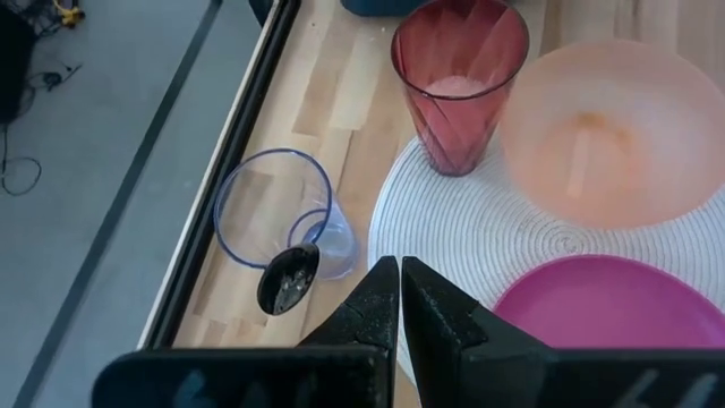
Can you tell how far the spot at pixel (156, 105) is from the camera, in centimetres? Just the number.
167.6
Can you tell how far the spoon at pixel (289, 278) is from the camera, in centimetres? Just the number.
20.4
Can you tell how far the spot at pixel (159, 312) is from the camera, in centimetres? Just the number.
39.3
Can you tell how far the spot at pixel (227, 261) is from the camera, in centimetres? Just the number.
41.0
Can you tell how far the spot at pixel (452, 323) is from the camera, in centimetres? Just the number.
6.5
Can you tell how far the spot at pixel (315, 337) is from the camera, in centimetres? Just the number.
6.2
